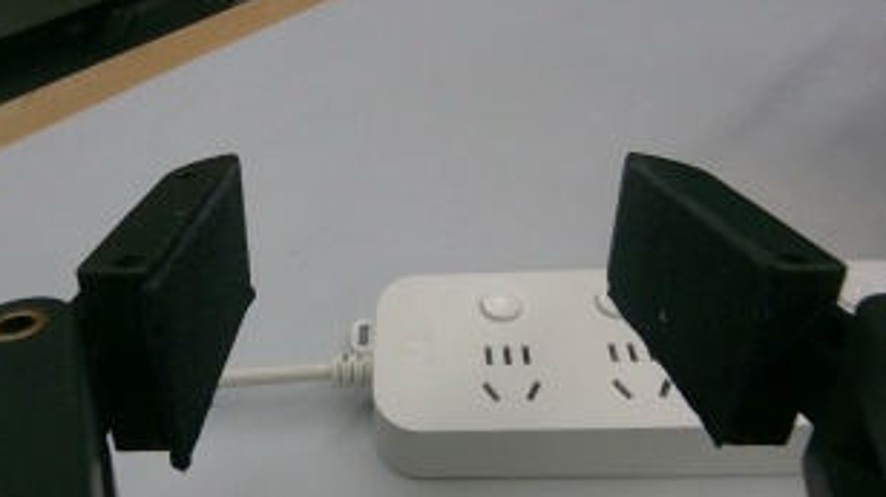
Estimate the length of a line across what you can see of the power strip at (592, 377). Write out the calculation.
True span ≈ 7.4 cm
Endpoints: (592, 271), (592, 475)
Apparent span = 475 - 271 = 204 px
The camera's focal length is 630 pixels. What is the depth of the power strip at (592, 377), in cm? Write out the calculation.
Distance = focal length · true span / apparent span = 630 · 7.4 / 204 = 22.9 cm
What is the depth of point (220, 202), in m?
0.09
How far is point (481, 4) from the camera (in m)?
0.51
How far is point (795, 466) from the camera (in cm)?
20.4
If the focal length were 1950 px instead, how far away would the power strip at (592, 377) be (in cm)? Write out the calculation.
Distance = focal length · true span / apparent span = 1950 · 7.4 / 204 = 70.7 cm
